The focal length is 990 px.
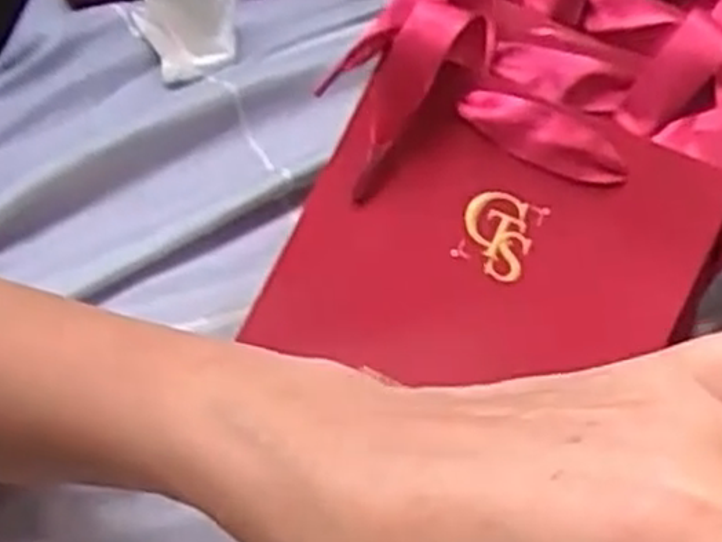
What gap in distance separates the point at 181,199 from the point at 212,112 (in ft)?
0.162

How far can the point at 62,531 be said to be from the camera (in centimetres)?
31.5

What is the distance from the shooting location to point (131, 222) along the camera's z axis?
409 mm

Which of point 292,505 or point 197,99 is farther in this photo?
point 197,99

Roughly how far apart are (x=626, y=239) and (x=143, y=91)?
23.2 centimetres

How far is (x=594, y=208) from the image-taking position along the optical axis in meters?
0.359

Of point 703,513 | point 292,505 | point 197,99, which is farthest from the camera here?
point 197,99

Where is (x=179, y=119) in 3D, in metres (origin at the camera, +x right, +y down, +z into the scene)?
(-0.080, -0.067, 0.435)

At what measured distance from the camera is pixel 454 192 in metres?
0.367

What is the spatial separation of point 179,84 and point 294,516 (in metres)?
0.312

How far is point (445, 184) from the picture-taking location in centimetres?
36.8

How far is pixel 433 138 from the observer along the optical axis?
0.371 meters

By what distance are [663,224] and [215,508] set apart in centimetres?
21.7

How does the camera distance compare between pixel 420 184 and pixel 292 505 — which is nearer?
pixel 292 505

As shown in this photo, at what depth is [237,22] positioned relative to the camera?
49.7 centimetres

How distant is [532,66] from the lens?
1.276 ft

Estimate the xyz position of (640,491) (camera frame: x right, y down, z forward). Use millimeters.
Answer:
(45, 35, 159)

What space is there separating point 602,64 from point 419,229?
96 millimetres

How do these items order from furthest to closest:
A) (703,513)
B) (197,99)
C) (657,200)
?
1. (197,99)
2. (657,200)
3. (703,513)

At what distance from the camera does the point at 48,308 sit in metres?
0.264

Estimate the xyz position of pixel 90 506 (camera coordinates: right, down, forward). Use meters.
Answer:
(-0.089, 0.077, 0.322)

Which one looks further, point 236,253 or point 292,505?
point 236,253

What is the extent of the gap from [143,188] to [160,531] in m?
0.157
